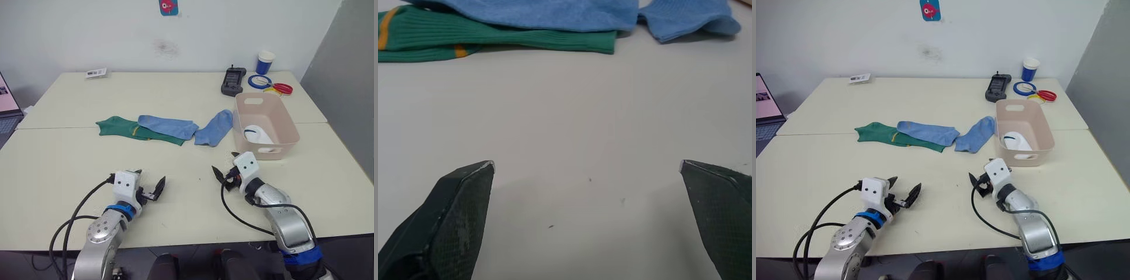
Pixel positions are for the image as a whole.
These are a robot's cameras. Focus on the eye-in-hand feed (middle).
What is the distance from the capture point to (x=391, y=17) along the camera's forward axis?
0.665 ft

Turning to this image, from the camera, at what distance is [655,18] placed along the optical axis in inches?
9.63

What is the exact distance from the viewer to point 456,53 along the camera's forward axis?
209 mm

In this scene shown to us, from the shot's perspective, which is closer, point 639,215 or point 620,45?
point 639,215

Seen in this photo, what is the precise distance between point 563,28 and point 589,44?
2.7 centimetres

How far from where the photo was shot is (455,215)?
0.217 feet

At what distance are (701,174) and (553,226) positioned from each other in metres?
0.063

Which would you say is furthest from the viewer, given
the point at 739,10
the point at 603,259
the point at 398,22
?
the point at 739,10

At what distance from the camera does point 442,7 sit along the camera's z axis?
0.219 metres

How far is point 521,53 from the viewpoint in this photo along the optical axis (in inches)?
8.41

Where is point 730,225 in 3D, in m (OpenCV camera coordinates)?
(0.044, 0.023, 0.071)

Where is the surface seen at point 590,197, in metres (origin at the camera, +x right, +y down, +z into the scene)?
(0.012, 0.027, 0.126)

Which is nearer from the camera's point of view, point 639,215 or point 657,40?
point 639,215

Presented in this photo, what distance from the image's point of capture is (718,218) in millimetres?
77

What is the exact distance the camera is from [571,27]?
225 mm

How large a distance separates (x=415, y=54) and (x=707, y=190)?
8.53 inches

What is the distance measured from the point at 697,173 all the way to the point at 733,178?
0.017 meters

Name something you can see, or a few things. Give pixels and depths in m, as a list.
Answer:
- socks [516, 9]: 0.236 m
